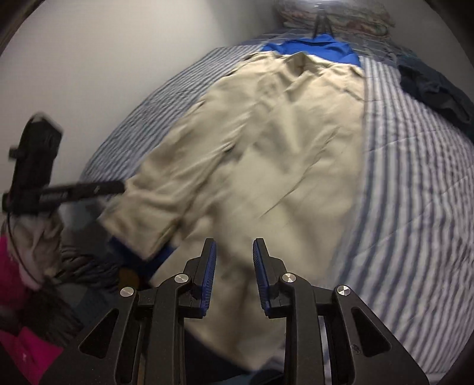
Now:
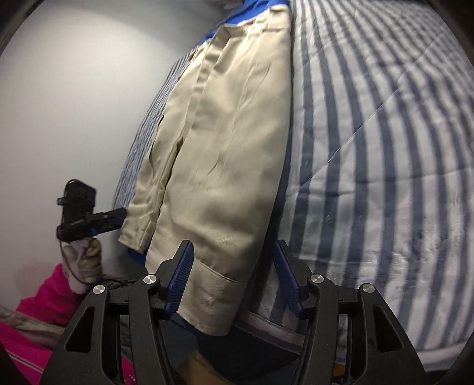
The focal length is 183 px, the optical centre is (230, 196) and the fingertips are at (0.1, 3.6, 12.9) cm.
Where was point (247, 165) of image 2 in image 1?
[323, 230]
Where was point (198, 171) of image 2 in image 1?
[259, 201]
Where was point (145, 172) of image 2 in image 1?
[163, 156]
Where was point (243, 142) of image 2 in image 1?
[321, 206]
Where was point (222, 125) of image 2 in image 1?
[288, 164]
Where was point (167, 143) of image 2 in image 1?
[200, 137]
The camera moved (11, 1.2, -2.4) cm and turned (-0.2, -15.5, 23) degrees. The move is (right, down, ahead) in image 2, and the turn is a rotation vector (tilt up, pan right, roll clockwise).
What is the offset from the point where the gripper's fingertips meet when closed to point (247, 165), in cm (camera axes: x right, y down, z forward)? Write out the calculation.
Match in image 1: (323, 230)
Lens distortion: too large to triangulate
Depth ≈ 14.5 cm
Right of the camera = (x - centre x) * depth / focal length = (247 - 230) * 14.5 / 183 = 1.3 cm
Down from the camera = (y - centre y) * depth / focal length = (165 - 196) * 14.5 / 183 = -2.5 cm
Offset = (right, down, depth) - fingertips = (1.3, -2.5, 14.5) - (0.1, 3.6, 12.9) = (1.2, -6.1, 1.6) cm
If I closed now, would that point be between the fingertips? no
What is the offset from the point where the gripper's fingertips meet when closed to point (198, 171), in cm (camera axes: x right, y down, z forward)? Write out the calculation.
Match in image 1: (259, 201)
Lens distortion: small
With the camera's turn undone = (259, 201) rotated by (0.2, 15.5, -23) degrees = (311, 178)
Parallax in x = 311 - 198 = 113 px
Pixels from centre = 311 - 230 = 81 px
Depth = (focal length * move right - pixels from centre * move ahead) / parallax = (183 * 11 - 81 * (-2.4)) / 113 = (2013 - (-194.4)) / 113 = 2207.4 / 113 = 19.5 cm
Right of the camera = (x - centre x) * depth / focal length = (198 - 230) * 19.5 / 183 = -3.4 cm
Down from the camera = (y - centre y) * depth / focal length = (171 - 196) * 19.5 / 183 = -2.7 cm
Offset = (right, down, depth) - fingertips = (-3.4, -2.7, 19.5) - (0.1, 3.6, 12.9) = (-3.5, -6.3, 6.6) cm
If I closed now, would that point be between the fingertips? no
